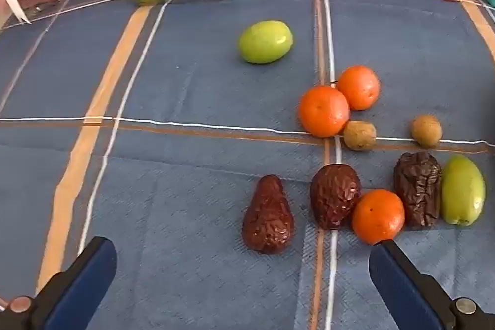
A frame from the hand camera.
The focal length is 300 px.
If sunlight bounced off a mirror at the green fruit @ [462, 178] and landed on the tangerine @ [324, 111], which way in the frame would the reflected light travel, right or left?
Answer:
left
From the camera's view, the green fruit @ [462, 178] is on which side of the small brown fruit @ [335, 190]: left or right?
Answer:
right
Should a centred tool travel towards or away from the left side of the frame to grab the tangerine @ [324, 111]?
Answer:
away from
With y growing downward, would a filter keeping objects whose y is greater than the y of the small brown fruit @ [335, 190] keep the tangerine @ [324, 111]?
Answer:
no
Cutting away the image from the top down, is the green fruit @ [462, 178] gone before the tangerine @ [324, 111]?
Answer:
no
